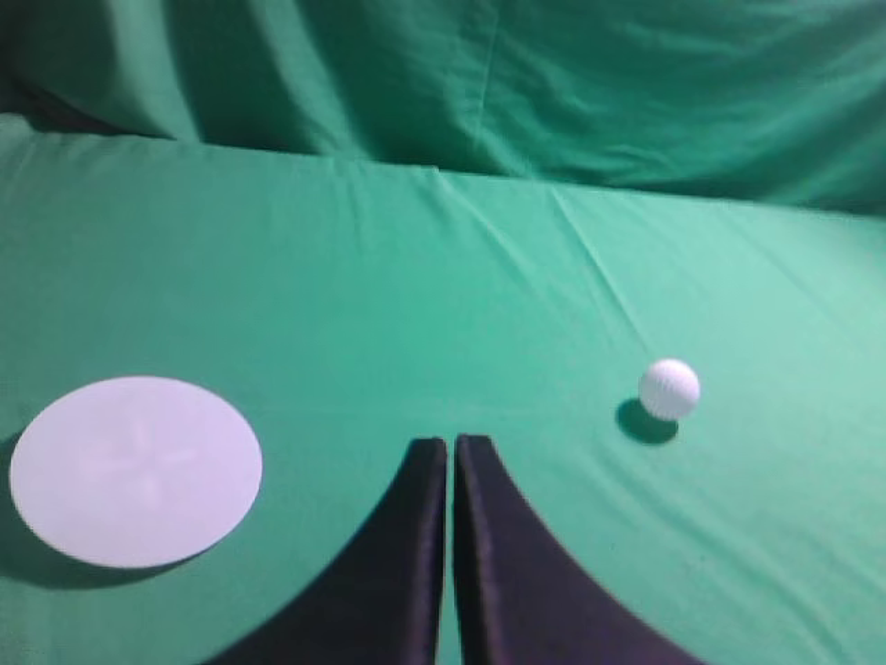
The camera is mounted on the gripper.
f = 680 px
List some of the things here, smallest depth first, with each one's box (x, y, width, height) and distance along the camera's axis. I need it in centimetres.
- white round plate: [10, 377, 252, 191]; 35.0 cm
- white ball: [640, 359, 60, 62]; 45.9 cm

